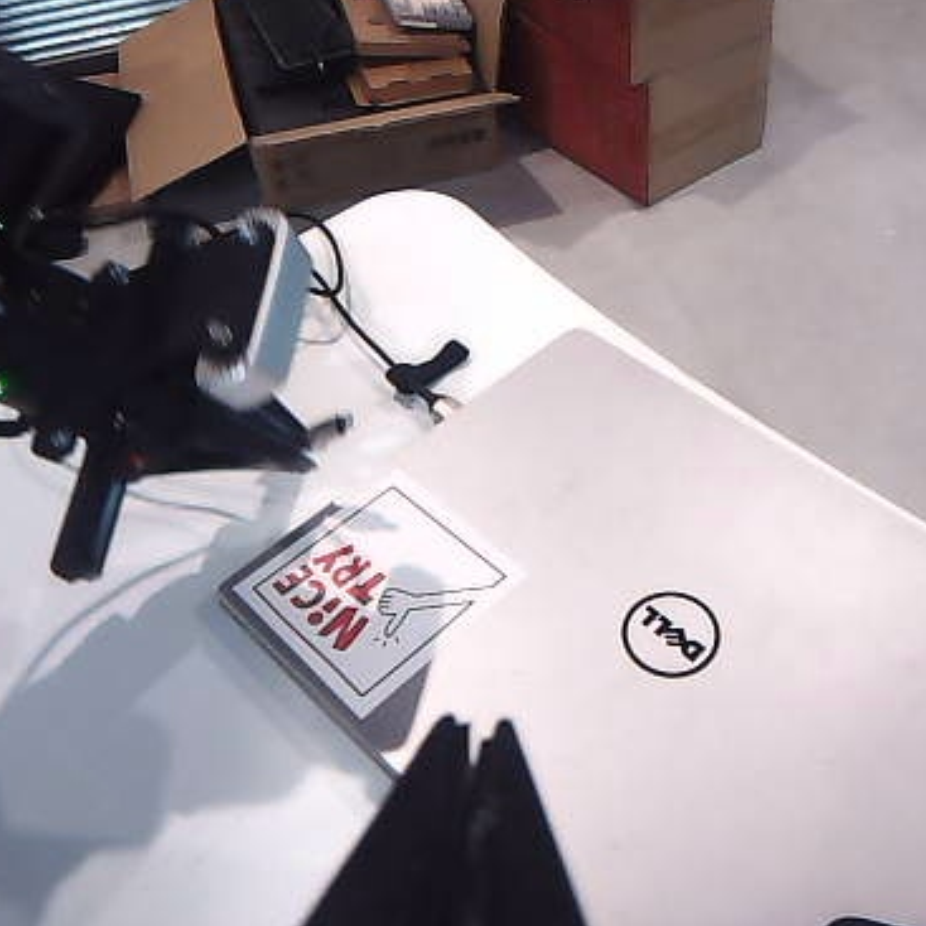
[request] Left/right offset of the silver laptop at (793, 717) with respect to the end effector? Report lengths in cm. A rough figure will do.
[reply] About 8 cm to the right, I think.
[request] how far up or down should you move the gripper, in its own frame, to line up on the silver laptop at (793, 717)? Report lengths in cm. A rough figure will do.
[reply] Move 28 cm down.
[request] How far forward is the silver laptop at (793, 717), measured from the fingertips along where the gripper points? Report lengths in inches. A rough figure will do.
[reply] 9 in from the fingertips.
